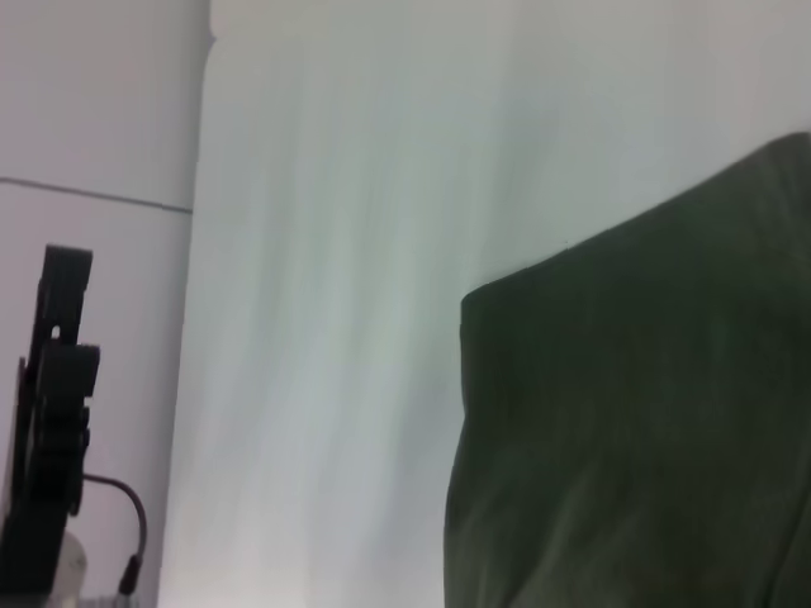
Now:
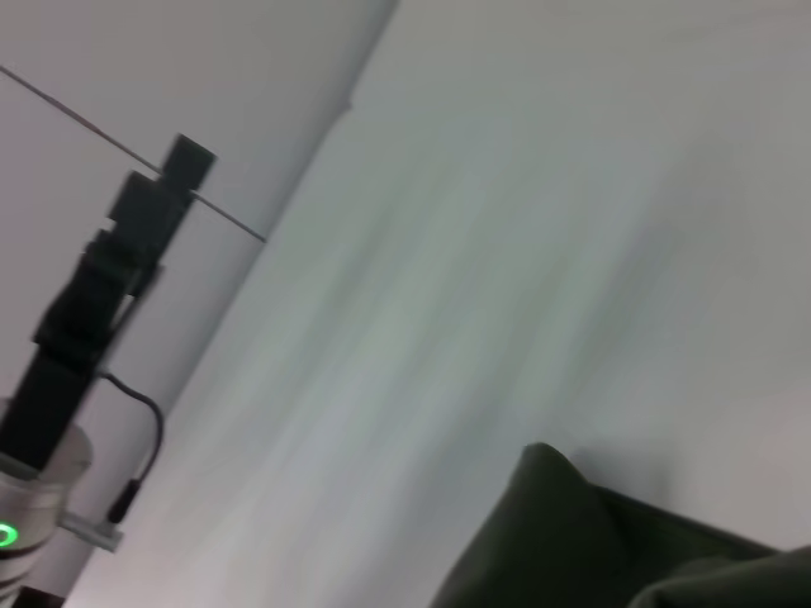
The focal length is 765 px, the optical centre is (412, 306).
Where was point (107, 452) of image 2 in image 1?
[134, 472]
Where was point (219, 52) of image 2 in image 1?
[52, 37]
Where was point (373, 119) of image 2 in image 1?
[238, 42]
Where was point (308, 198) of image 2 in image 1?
[210, 150]
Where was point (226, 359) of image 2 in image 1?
[203, 342]
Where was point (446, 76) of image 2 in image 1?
out of view
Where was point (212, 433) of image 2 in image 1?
[221, 418]
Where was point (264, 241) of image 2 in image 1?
[190, 213]
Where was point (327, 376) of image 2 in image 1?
[303, 327]
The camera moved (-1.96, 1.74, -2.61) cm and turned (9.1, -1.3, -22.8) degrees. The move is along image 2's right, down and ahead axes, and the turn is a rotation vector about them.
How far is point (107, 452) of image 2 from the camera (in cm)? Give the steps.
Match in image 1: (134, 472)
Lens distortion: small
Corrected for the turn = (134, 472) rotated by (-9.1, 1.3, 22.8) degrees = (76, 476)
Disparity in x = 76 − 107 = -31 px
Pixels from centre = 76 − 412 = -336 px
Depth = (focal length × move right − pixels from centre × move ahead) ÷ disparity = (765 × (-1.96) − (-336) × (-2.61)) ÷ (-31) = (-1499.4 − 876.96) ÷ (-31) = -2376.36 ÷ (-31) = 76.7 cm
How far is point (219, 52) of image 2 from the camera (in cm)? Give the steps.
Match in image 1: (52, 37)
Lens distortion: small
Corrected for the turn = (52, 37) rotated by (-9.1, 1.3, 22.8) degrees = (192, 60)
Disparity in x = 192 − 219 = -27 px
Pixels from centre = 192 − 412 = -220 px
Depth = (focal length × move right − pixels from centre × move ahead) ÷ disparity = (765 × (-1.96) − (-220) × (-2.61)) ÷ (-27) = (-1499.4 − 574.2) ÷ (-27) = -2073.6 ÷ (-27) = 76.8 cm
